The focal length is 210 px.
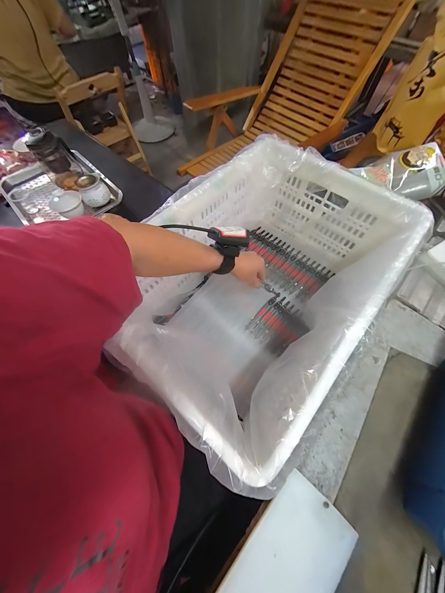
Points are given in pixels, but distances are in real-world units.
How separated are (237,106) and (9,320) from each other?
1.490 meters

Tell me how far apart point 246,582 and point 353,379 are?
0.894 ft

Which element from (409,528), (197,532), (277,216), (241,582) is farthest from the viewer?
(277,216)

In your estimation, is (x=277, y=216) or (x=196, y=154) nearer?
(x=277, y=216)

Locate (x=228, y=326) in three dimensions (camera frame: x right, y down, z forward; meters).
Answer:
(0.015, 0.072, 0.501)

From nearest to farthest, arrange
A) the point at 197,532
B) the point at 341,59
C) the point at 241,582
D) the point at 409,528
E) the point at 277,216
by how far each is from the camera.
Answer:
the point at 241,582, the point at 409,528, the point at 197,532, the point at 277,216, the point at 341,59

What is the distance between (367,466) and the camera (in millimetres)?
277

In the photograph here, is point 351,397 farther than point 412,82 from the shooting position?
No

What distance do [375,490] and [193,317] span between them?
1.331 ft

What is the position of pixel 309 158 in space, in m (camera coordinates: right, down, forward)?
(0.173, -0.275, 0.413)

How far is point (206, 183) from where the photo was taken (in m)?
0.385

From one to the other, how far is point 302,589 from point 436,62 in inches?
42.83

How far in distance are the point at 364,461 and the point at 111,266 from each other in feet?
1.313

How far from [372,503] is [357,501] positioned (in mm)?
19

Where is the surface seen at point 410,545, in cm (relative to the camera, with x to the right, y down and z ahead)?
(22.2, 29.4, 24.5)

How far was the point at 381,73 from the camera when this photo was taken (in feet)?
4.452

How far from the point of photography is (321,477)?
272 millimetres

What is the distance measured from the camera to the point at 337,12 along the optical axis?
89.1 cm

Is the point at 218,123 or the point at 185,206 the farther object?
the point at 218,123

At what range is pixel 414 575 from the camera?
235 millimetres

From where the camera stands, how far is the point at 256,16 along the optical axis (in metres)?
0.972

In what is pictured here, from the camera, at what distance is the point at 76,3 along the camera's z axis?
51.19 inches

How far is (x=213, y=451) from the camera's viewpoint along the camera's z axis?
206mm
